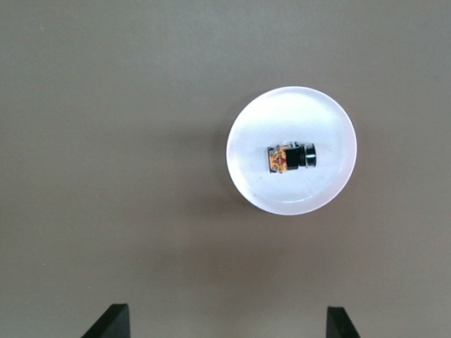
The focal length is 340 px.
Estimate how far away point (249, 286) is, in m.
0.564
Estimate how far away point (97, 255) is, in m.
0.535
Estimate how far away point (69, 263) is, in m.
0.538
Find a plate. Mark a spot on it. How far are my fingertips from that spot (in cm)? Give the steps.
Where the fingertips would meet: at (231, 314), depth ≈ 16.4 cm
Plate: at (284, 115), depth ≈ 47.5 cm
Forward = object depth - fingertip depth = 47.5 - 16.4 = 31.1 cm
Right of the fingertips ≈ 5.5 cm
Down from the fingertips ≈ -16.9 cm
Total distance = √(forward² + right² + down²) = √(31.1² + 5.5² + (-16.9)²) = 35.8 cm
